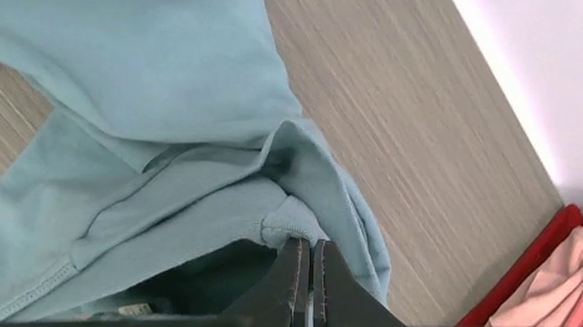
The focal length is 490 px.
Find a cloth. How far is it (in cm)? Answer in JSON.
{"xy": [543, 301], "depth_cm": 41.8}
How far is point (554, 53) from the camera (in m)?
0.450
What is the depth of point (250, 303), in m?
0.092
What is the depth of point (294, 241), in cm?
14.0
